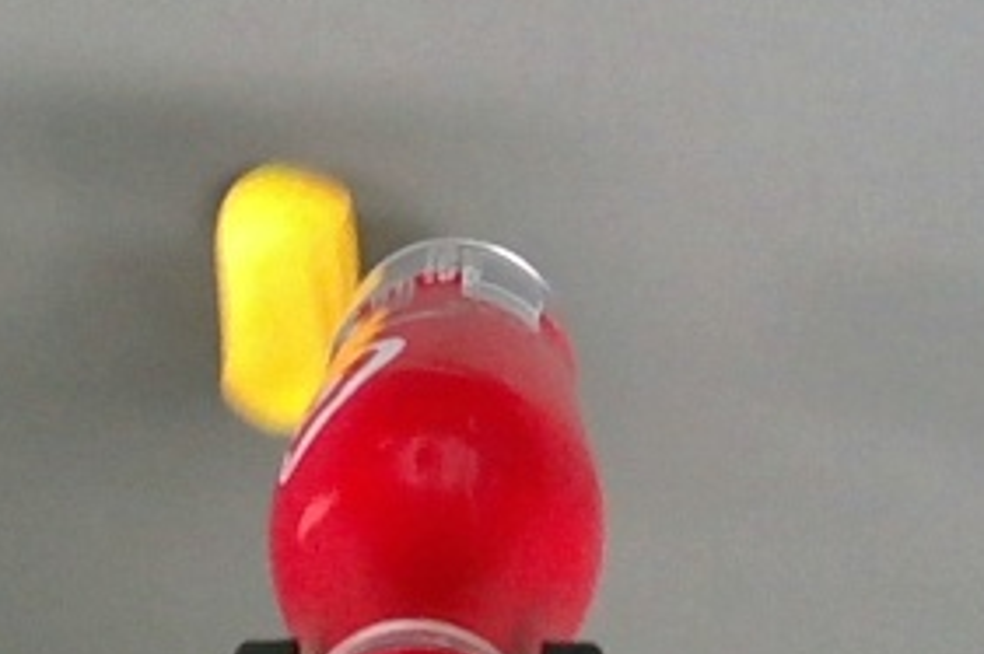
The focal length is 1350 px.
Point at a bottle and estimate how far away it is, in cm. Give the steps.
Pixel: (435, 536)
Edge pixels: (278, 598), (590, 598)
Apparent size = 590 - 278 = 312 px
Physical size ≈ 4.3 cm
Depth = focal length * physical size / apparent size = 1350 * 4.3 / 312 = 18.6 cm
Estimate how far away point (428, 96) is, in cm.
42.8
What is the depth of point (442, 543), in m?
0.171
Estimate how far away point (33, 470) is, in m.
0.465
